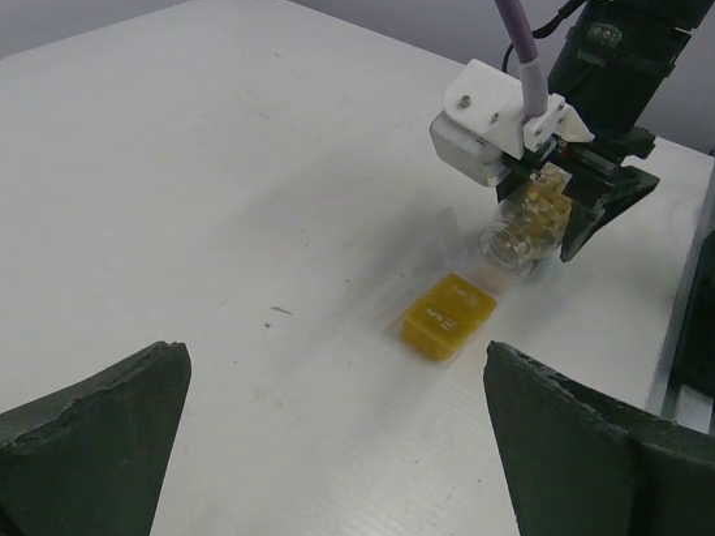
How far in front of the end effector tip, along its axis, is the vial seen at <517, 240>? 17.0 cm
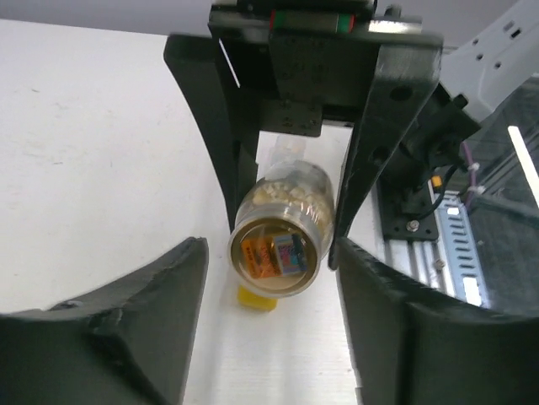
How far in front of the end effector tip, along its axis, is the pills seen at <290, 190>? 2.3 cm
